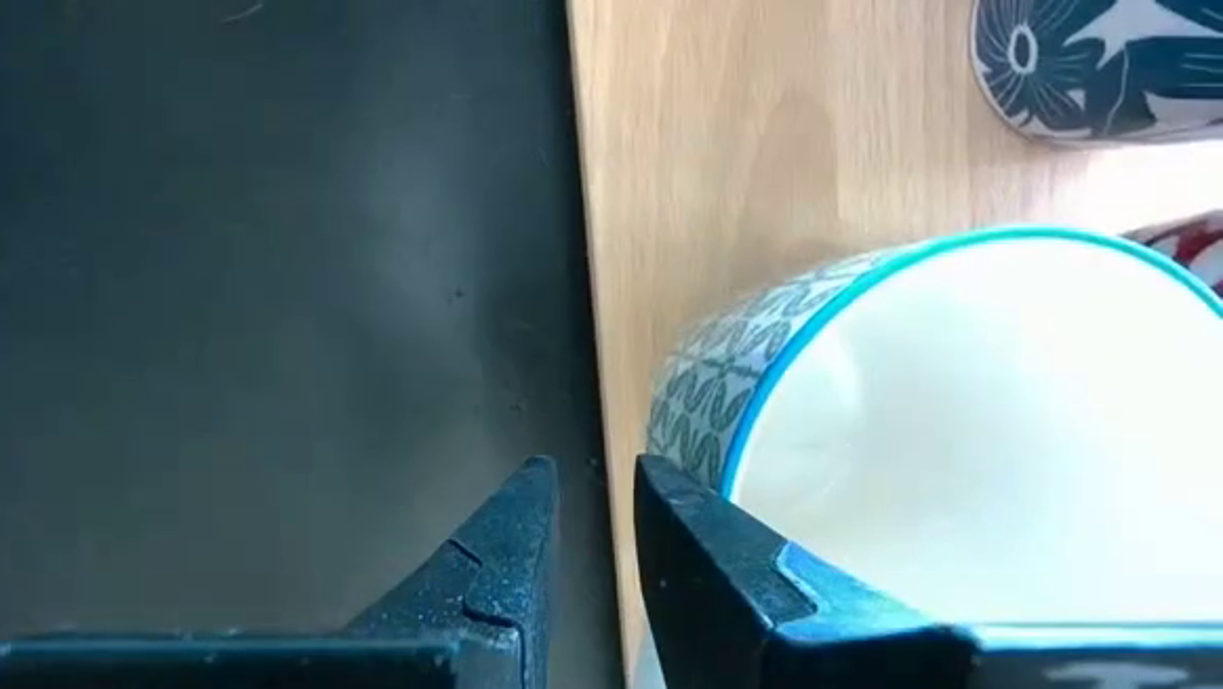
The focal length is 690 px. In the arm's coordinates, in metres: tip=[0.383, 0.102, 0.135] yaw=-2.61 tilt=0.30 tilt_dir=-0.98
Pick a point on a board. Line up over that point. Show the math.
Board: pixel (760, 127)
Spot straight below the gripper: (584, 411)
Offset right in the image ≈ 0.047 m
Offset up in the image ≈ 0.085 m
Image right, in the arm's axes = (cos(yaw), sin(yaw)) = (cos(-2.61), sin(-2.61)) = (-0.862, -0.507)
Image up, in the arm's axes = (-sin(yaw), cos(yaw)) = (0.507, -0.862)
Move = offset right × image right + offset up × image up = 0.047 × (-0.862, -0.507) + 0.085 × (0.507, -0.862) = (0.003, -0.097) m
New position = tip + move = (0.383, 0.102) + (0.003, -0.097) = (0.386, 0.005) m
Distance to move = √(0.003² + (-0.097)²) = 0.097 m
Already lined up (within 0.02 m)? 0.097 ≥ 0.02, so no
